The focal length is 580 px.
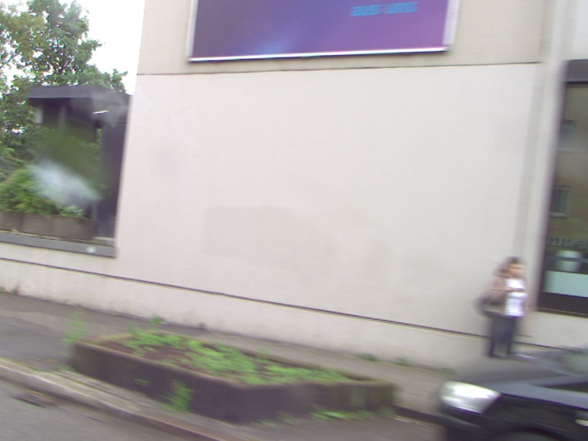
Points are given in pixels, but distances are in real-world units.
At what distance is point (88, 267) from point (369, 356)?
5177 mm

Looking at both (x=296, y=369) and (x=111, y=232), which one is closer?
(x=296, y=369)

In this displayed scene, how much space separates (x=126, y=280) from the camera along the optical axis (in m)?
9.85

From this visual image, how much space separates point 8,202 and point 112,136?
8.23 feet

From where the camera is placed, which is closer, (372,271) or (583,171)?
(372,271)

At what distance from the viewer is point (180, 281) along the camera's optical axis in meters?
9.53

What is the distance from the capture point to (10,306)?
9335 millimetres

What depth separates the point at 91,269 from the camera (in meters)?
10.1

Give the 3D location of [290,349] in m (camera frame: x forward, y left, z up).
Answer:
(8.69, 0.06, -1.85)

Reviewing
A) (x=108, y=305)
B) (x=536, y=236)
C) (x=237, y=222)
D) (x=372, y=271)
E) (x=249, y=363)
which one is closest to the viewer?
(x=249, y=363)

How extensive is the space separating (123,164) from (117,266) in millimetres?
1985

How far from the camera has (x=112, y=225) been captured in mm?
10738

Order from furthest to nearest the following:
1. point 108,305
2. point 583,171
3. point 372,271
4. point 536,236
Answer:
1. point 583,171
2. point 108,305
3. point 372,271
4. point 536,236

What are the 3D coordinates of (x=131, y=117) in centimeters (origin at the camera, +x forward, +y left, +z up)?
(1005, 286, 175)

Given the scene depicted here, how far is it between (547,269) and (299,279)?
3227 millimetres

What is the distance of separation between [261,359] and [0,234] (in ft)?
22.6

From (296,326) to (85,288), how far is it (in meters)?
4.04

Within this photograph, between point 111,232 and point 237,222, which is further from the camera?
point 111,232

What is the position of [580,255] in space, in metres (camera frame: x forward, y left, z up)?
(8.70, -3.84, -0.48)

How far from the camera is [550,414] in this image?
417 centimetres

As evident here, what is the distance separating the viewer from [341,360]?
8.26 metres

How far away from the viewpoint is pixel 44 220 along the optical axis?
10634 millimetres

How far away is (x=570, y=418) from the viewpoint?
4.06m
